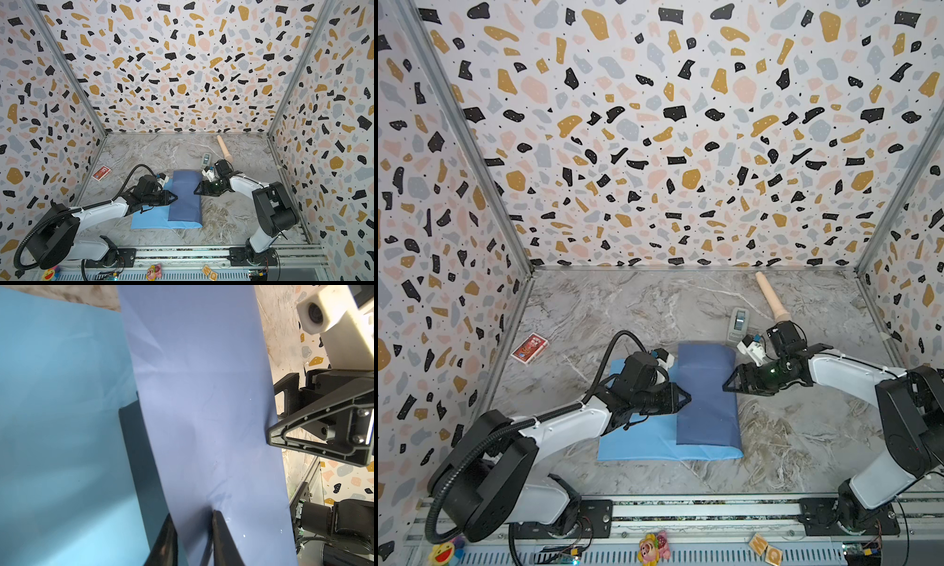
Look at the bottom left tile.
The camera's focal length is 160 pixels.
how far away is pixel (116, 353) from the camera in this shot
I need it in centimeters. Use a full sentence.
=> The estimated depth of pixel (116, 353) from the camera is 13.7 cm.
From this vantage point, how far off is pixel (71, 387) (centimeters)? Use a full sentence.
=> Pixel (71, 387) sits 11.6 cm from the camera.
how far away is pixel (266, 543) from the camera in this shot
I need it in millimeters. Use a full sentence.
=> Pixel (266, 543) lies at roughly 124 mm from the camera.
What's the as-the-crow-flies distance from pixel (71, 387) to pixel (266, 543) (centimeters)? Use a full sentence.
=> distance from pixel (71, 387) to pixel (266, 543) is roughly 18.9 cm
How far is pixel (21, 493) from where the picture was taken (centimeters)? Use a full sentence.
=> From the lens, pixel (21, 493) is about 9.7 cm away.
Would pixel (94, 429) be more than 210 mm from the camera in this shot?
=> no
